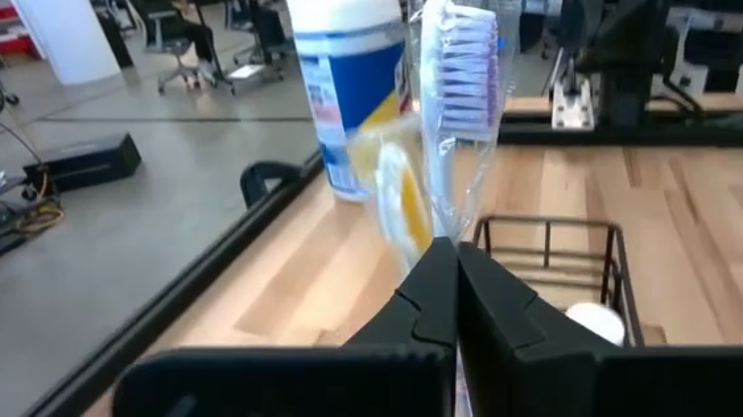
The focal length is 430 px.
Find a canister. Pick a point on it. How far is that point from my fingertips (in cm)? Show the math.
Where the fingertips would meet: pixel (453, 258), depth ≈ 11.0 cm
Canister: pixel (349, 86), depth ≈ 40.4 cm
Forward = object depth − fingertip depth = 40.4 − 11.0 = 29.4 cm
Right of the fingertips ≈ -7.1 cm
Down from the fingertips ≈ -11.1 cm
Total distance = √(forward² + right² + down²) = √(29.4² + (-7.1)² + (-11.1)²) = 32.2 cm
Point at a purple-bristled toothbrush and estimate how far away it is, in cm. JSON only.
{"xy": [459, 86], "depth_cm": 12.0}
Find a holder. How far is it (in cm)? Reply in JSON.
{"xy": [562, 279], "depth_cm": 33.4}
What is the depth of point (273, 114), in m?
3.546
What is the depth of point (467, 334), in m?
0.085
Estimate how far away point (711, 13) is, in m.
0.301
